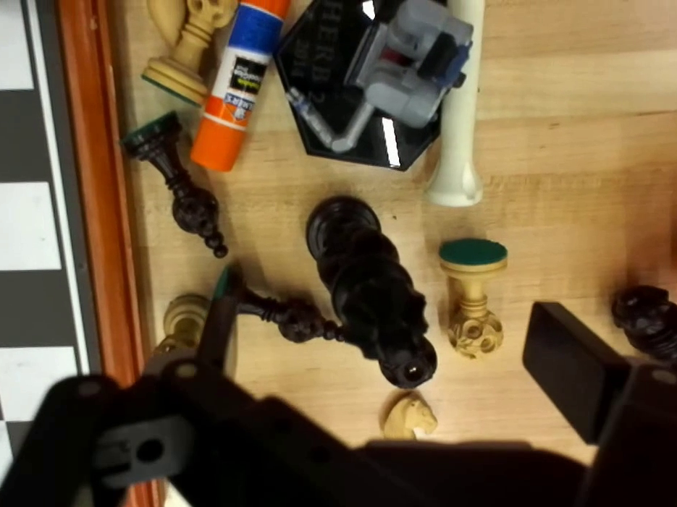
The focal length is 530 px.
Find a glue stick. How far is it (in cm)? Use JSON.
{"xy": [220, 143], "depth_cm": 22.8}
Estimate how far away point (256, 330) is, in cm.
27.3
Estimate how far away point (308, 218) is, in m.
0.255
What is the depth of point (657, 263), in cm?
26.5
